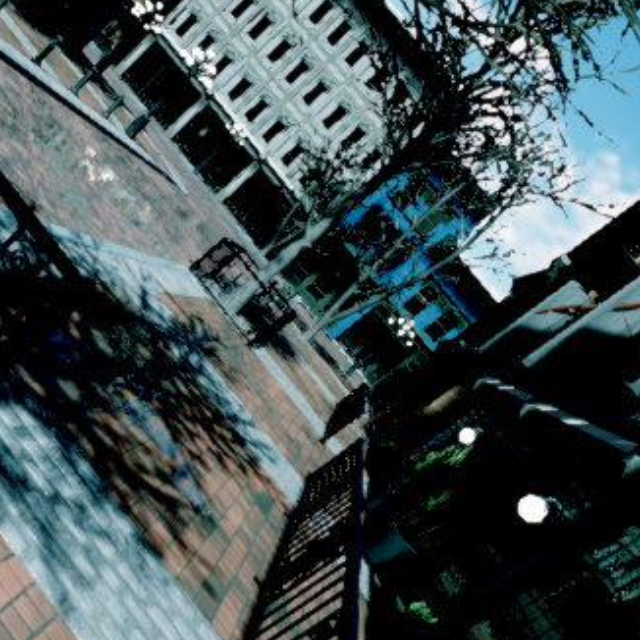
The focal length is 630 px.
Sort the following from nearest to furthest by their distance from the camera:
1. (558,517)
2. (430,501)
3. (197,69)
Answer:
(558,517) → (430,501) → (197,69)

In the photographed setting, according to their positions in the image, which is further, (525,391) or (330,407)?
(330,407)

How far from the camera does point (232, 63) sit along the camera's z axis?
3796cm

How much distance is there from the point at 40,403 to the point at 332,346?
104 ft

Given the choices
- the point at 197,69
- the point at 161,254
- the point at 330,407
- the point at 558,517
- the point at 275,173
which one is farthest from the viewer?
the point at 275,173

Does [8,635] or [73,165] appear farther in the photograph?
[73,165]

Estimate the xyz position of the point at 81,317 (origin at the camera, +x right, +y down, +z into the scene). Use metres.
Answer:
(-2.43, -0.03, 6.07)

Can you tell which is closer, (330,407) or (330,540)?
(330,540)

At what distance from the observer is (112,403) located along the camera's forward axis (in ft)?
17.4

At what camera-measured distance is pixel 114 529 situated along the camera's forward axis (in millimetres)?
3911

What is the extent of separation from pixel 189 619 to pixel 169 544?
0.65 m

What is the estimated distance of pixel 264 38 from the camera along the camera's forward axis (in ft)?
124

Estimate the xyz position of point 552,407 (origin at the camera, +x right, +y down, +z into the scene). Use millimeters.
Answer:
(4113, 1673, 12256)

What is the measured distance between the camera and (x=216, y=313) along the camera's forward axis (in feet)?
40.9

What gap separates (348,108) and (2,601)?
3721 centimetres

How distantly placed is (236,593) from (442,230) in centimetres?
3334

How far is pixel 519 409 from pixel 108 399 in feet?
30.2

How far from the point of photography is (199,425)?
22.6ft

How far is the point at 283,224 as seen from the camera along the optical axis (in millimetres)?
35276

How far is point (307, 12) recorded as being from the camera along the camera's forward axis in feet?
124

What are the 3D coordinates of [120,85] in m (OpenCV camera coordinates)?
(-11.08, -12.69, 34.41)

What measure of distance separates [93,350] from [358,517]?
2.89 meters

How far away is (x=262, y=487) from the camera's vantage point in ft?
23.9
